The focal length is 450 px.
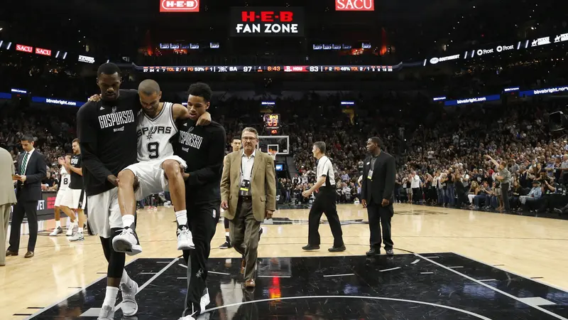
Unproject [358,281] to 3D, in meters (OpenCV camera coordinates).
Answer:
(0.91, 1.49, 5.47)

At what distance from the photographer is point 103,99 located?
146 inches

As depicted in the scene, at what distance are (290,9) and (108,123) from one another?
93.9 ft

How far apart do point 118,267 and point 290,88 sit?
36.6 m

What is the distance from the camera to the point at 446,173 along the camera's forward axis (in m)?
20.0

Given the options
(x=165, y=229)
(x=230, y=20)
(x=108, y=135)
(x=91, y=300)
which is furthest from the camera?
(x=230, y=20)

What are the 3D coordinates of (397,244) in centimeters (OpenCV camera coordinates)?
(218, 162, 854)

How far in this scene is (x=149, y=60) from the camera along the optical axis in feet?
113

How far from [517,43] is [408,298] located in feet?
98.4

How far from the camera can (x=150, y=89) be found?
12.1ft

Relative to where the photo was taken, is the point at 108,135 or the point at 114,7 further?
the point at 114,7

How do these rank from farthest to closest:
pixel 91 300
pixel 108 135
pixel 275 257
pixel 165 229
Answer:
pixel 165 229
pixel 275 257
pixel 91 300
pixel 108 135

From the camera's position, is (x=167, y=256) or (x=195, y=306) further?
(x=167, y=256)

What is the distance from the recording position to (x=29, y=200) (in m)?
7.57

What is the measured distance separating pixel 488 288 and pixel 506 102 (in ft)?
102

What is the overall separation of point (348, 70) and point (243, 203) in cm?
3002

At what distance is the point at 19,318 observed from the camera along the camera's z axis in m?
4.02

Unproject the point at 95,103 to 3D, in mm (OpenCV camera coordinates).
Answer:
(-1559, -467, 3699)

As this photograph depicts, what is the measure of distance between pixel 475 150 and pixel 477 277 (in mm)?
23845

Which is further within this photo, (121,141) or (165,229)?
(165,229)

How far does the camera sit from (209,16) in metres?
36.9

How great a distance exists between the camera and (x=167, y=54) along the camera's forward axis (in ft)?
131

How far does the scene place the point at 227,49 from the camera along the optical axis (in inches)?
1538
